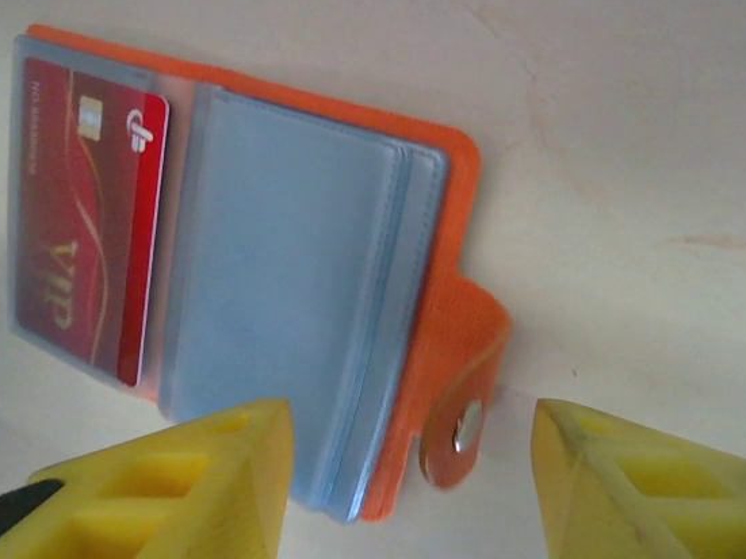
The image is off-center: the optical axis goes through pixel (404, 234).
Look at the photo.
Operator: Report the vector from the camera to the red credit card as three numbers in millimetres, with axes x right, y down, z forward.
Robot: [-86, -28, 145]
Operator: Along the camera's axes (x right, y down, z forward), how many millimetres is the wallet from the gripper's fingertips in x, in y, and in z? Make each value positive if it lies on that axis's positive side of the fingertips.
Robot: [-45, -33, 40]
